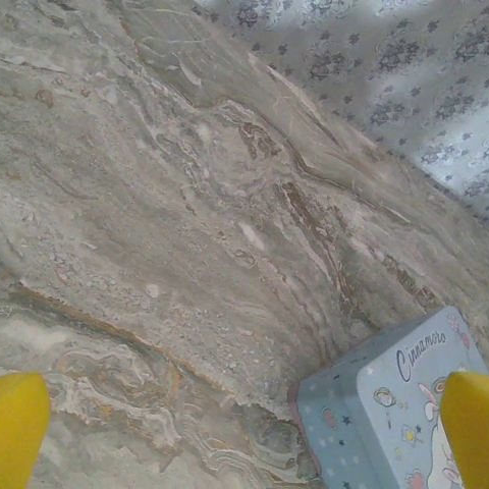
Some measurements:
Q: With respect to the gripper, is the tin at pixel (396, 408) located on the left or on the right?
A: Right.
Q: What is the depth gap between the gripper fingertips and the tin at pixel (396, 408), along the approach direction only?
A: 13.2 cm.
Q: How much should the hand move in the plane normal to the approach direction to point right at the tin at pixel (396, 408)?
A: Right by 10.7 cm, down by 14.8 cm.
